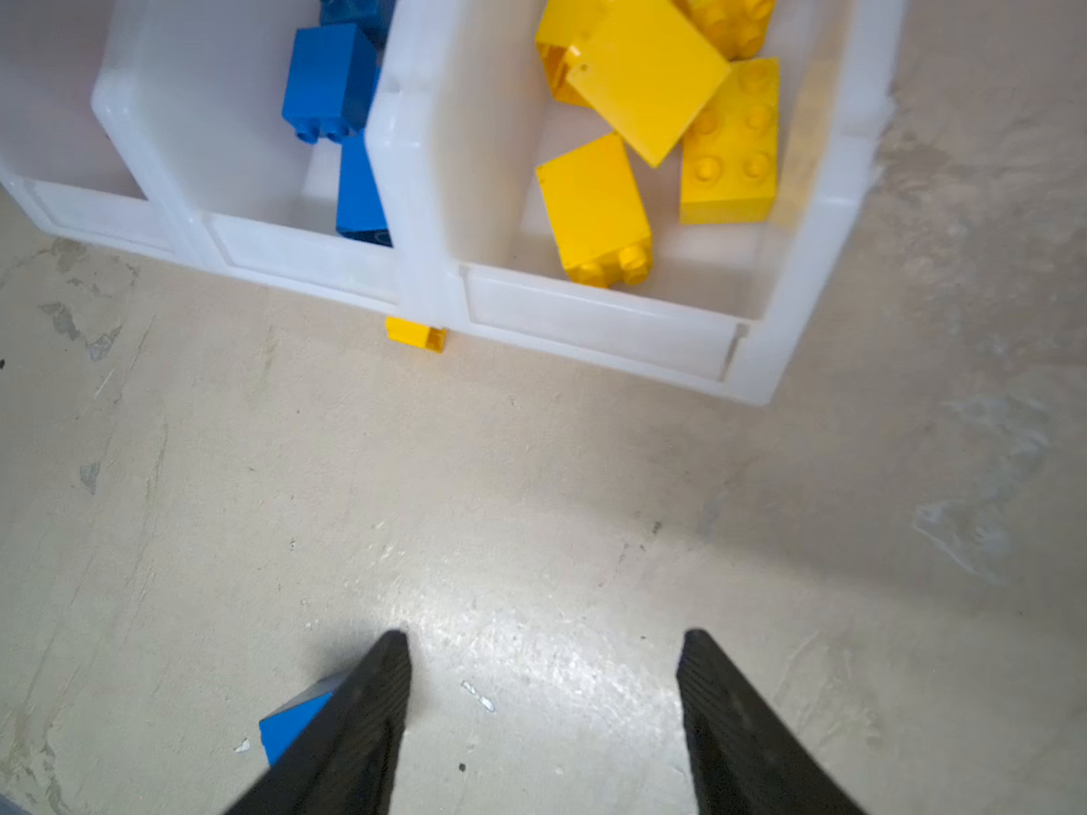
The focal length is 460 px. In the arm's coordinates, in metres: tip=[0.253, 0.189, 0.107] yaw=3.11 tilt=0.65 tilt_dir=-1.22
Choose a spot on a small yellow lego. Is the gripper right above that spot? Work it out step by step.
Small yellow lego: at (415, 333)
Going straight down, the gripper lands at: (604, 566)
Offset right in the image ≈ -0.076 m
Offset up in the image ≈ 0.090 m
Image right, in the arm's axes = (cos(yaw), sin(yaw)) = (cos(3.11), sin(3.11)) = (-1.000, 0.032)
Image up, in the arm's axes = (-sin(yaw), cos(yaw)) = (-0.032, -1.000)
Move = offset right × image right + offset up × image up = -0.076 × (-1.000, 0.032) + 0.090 × (-0.032, -1.000) = (0.073, -0.092) m
Goal = tip + move = (0.253, 0.189) + (0.073, -0.092) = (0.326, 0.097) m
Distance to move = √(0.073² + (-0.092)²) = 0.117 m
Lined up (within 0.02 m)? 0.117 ≥ 0.02, so no
